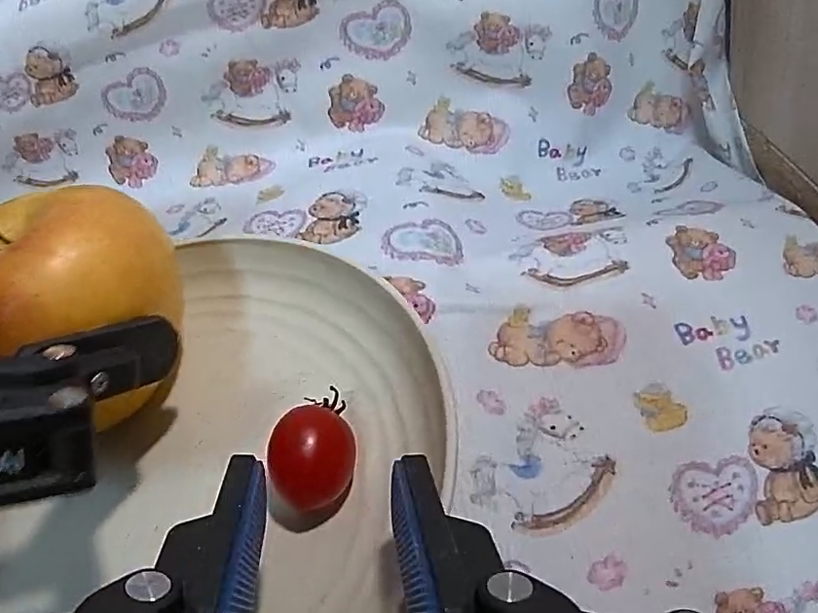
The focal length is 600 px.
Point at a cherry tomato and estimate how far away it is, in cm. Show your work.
Location: (310, 459)
Opposite edges: (296, 407), (327, 508)
Size in pixels = sqrt((327 - 296)^2 + (508 - 407)^2) = 106 px
True size ≈ 2.7 cm
Distance = focal length * true size / size in pixels = 600 * 2.7 / 106 = 15.3 cm
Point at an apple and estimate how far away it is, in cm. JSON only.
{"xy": [77, 257], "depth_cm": 15.2}
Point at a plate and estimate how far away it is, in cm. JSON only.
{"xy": [282, 323], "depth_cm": 20.3}
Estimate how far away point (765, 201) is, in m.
0.219
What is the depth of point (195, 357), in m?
0.207
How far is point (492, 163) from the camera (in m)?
0.305
